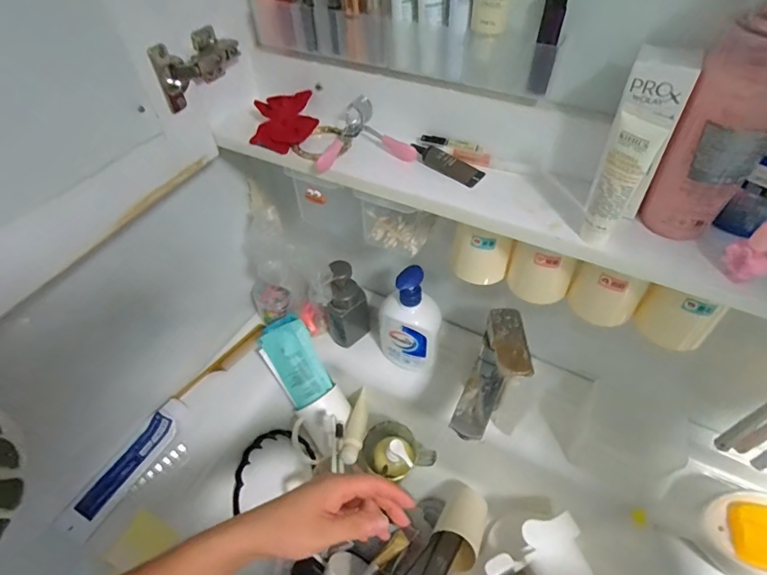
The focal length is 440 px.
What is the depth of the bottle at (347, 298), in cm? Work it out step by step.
Endpoints: (343, 260), (346, 348)
True size ≈ 13.2 cm
Size in pixels = √((346 - 343)² + (348 - 260)²) = 88 px
Depth = focal length × true size / size in pixels = 440 × 13.2 / 88 = 66.0 cm
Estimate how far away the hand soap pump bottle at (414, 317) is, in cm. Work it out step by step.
Endpoints: (419, 265), (400, 367)
True size ≈ 14.6 cm
Size in pixels = √((419 - 400)² + (367 - 265)²) = 104 px
Depth = focal length × true size / size in pixels = 440 × 14.6 / 104 = 61.8 cm
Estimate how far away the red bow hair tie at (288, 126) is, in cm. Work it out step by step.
Endpoints: (249, 142), (311, 90)
True size ≈ 8.9 cm
Size in pixels = √((311 - 249)² + (142 - 90)²) = 81 px
Depth = focal length × true size / size in pixels = 440 × 8.9 / 81 = 48.3 cm
